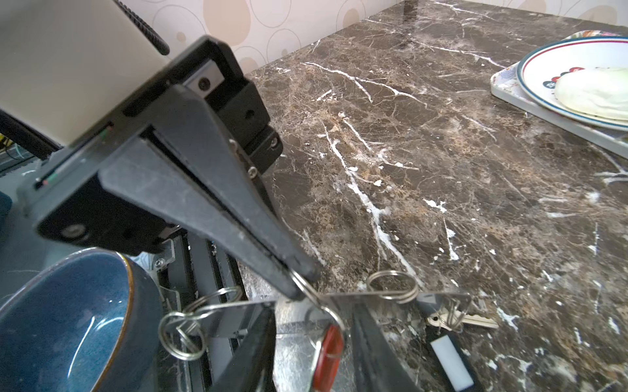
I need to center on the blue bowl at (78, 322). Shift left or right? left
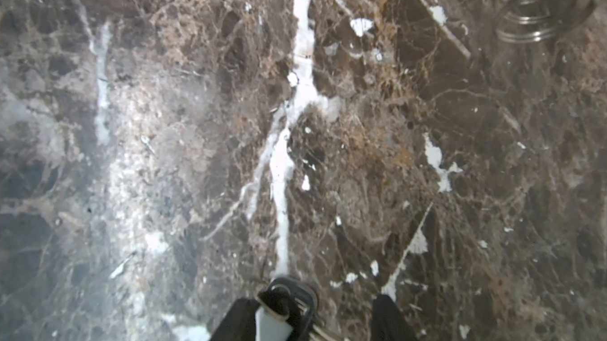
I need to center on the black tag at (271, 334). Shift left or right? left
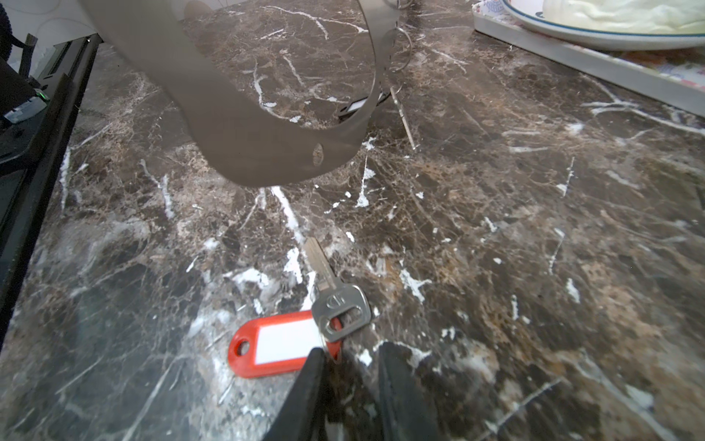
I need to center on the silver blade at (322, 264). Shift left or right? left
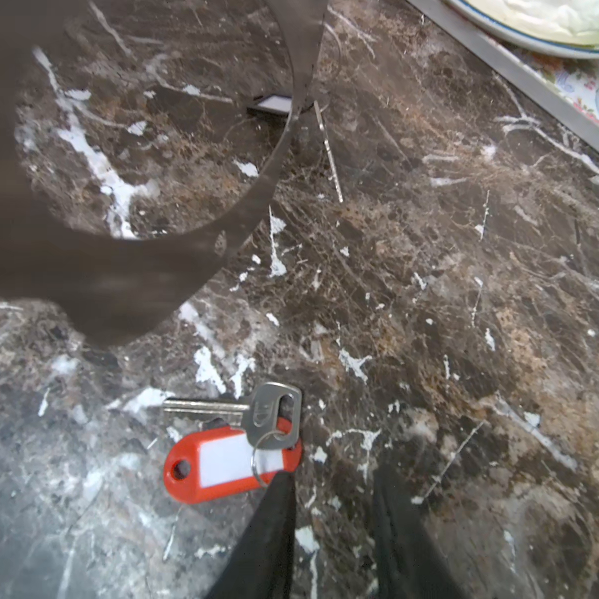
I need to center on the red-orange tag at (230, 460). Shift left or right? left
